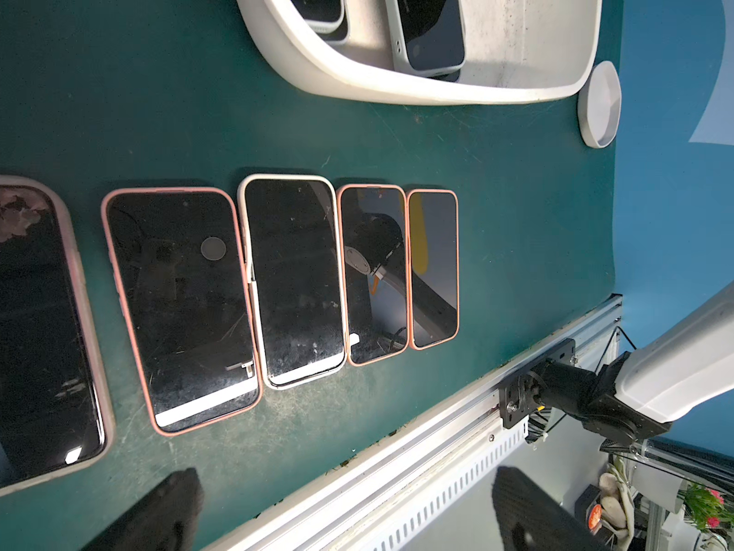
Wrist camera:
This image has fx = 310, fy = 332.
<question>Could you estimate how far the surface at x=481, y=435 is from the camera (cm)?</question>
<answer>Depth: 40.6 centimetres.</answer>
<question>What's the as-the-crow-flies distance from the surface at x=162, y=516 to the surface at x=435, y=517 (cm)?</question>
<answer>Roughly 39.9 centimetres in a straight line.</answer>
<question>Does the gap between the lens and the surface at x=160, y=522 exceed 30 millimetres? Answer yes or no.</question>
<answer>Yes</answer>
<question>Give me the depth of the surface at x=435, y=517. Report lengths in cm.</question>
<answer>37.0 centimetres or so.</answer>
